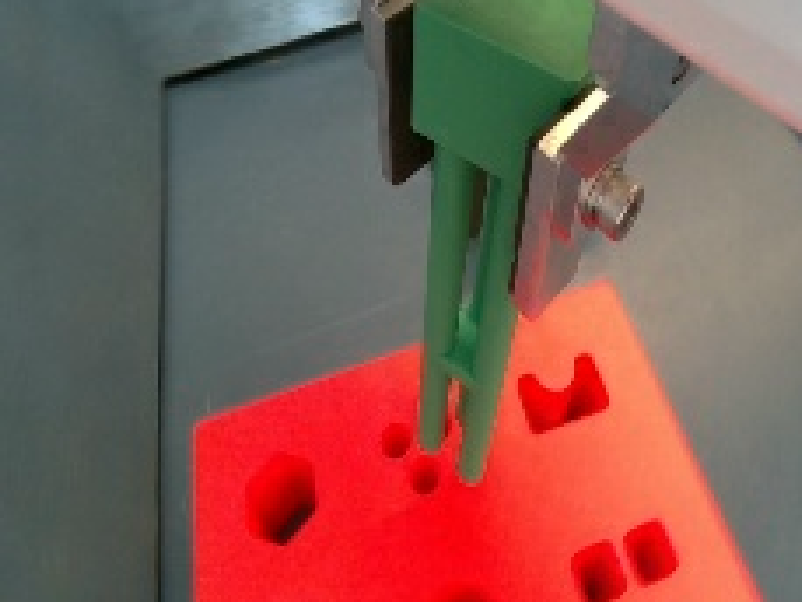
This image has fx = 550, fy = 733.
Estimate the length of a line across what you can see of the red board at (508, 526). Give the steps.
Real size ≈ 23.7 cm
Opposite edges: (197, 526), (723, 526)
Size in pixels = 723 - 197 = 526 px
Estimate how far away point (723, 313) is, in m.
0.35
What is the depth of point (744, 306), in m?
0.36
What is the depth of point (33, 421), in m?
0.27
